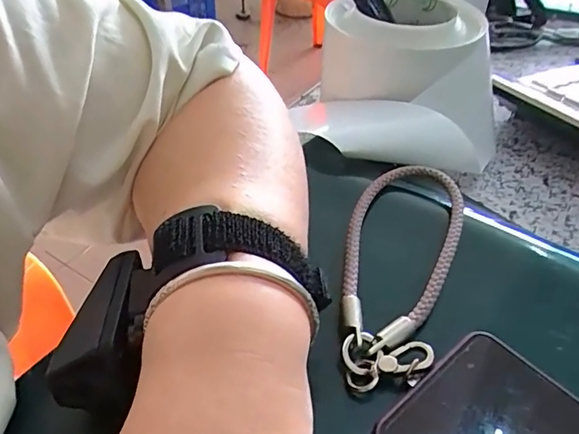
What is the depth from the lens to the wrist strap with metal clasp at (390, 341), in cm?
27.4
